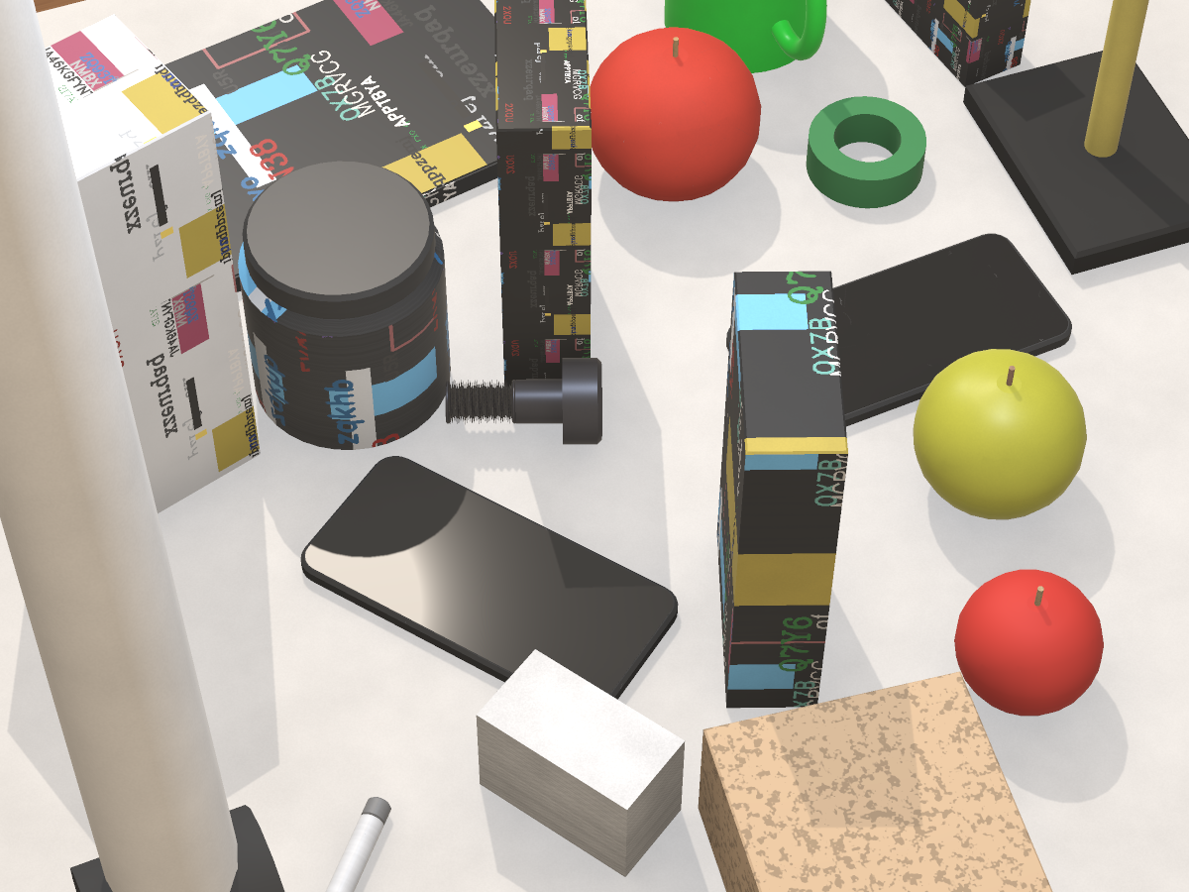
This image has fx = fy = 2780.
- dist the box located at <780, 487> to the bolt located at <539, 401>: 8 inches.
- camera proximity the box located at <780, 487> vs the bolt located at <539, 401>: The box.
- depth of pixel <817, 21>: 51 inches.
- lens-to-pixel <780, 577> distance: 42 inches.
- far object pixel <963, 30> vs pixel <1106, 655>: Pixel <963, 30>.
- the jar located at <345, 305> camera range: 45 inches.
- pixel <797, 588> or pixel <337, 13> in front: Pixel <797, 588>.
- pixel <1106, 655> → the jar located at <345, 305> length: 14 inches.
